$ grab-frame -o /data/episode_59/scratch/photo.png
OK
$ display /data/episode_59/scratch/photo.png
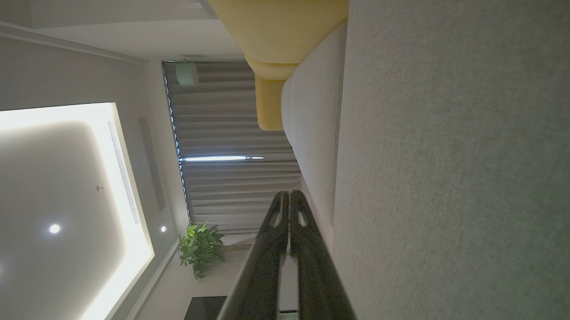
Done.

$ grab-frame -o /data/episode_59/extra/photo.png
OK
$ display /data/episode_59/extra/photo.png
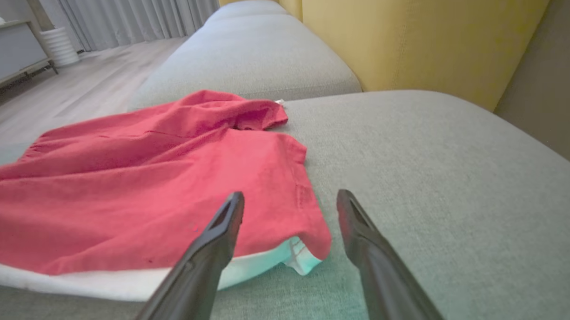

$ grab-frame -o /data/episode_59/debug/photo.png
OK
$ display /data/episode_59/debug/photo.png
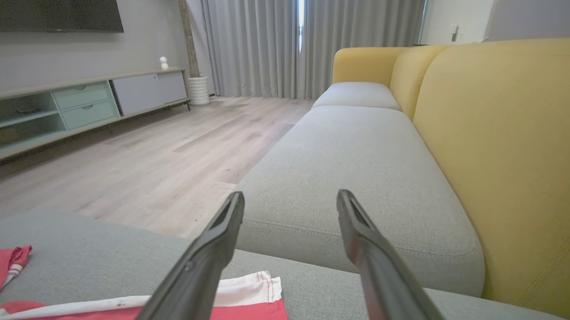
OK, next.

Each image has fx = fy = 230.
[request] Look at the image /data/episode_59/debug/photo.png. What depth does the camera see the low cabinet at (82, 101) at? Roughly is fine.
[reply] Around 176 cm
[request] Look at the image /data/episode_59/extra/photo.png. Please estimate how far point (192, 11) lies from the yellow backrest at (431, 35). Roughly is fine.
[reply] Around 335 cm
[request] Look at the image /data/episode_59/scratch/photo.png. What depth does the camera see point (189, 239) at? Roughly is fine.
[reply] Around 331 cm
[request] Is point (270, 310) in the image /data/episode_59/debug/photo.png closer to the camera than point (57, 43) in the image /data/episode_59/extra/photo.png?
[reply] Yep
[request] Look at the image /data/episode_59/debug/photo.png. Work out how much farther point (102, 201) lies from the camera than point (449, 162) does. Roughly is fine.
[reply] Around 47 cm
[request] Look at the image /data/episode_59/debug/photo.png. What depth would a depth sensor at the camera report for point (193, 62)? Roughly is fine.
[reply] Around 303 cm
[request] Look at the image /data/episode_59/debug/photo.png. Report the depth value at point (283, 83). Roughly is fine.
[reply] Around 347 cm
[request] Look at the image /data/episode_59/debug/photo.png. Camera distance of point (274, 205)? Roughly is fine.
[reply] Around 49 cm
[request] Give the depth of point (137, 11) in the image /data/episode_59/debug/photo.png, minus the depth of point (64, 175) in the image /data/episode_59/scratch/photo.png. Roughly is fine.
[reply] 42 cm
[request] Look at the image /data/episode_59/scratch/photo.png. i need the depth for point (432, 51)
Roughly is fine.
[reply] Around 16 cm
